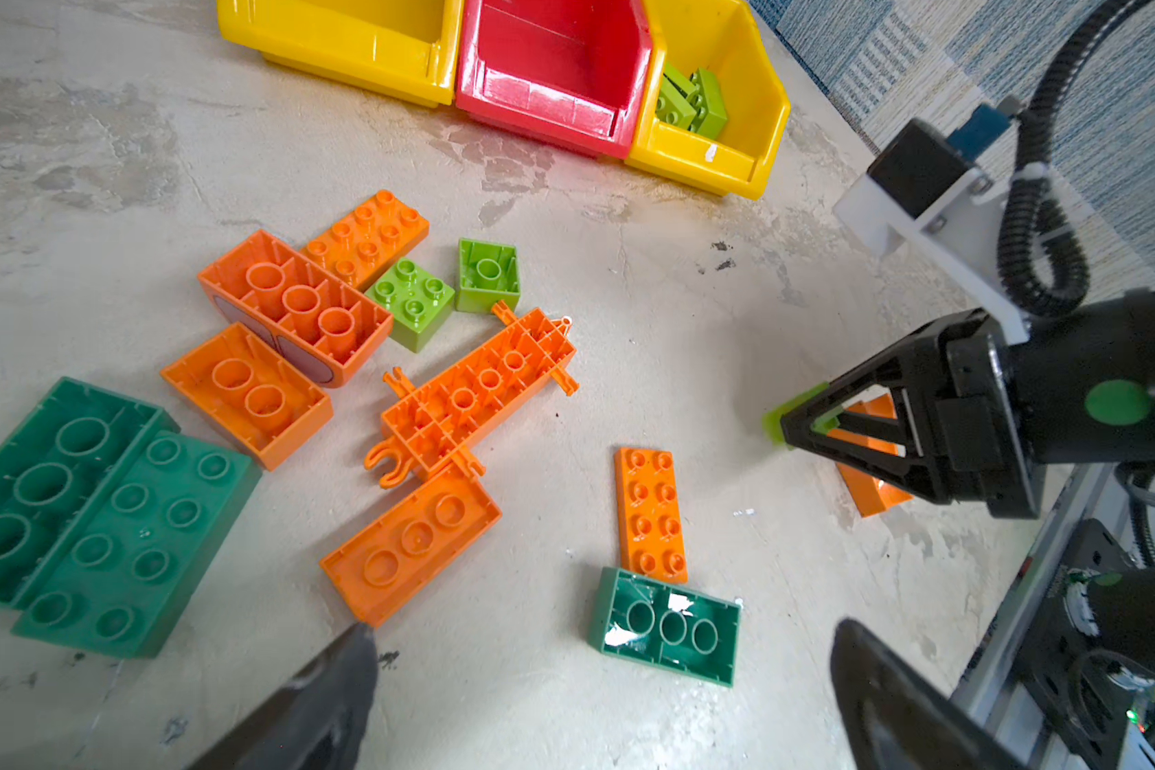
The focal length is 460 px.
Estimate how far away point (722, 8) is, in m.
0.410
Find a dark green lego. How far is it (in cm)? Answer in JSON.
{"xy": [658, 624], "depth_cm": 20.0}
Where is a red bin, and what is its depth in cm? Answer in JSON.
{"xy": [557, 37], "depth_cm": 41.5}
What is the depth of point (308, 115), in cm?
27.6
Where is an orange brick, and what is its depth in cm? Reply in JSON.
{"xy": [645, 469], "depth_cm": 24.7}
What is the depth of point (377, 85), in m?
0.280
